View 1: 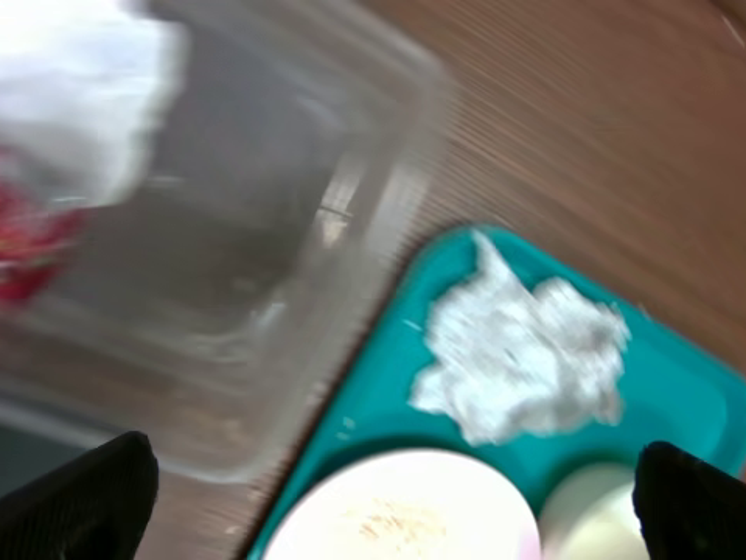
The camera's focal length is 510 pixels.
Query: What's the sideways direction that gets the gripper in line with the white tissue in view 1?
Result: right
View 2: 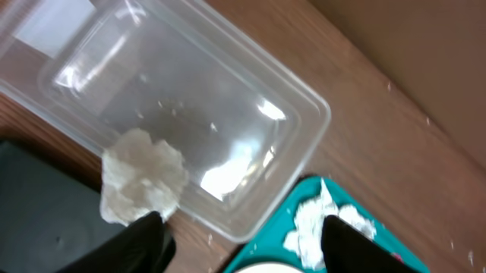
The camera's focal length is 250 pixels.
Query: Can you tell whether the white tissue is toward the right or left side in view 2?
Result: left
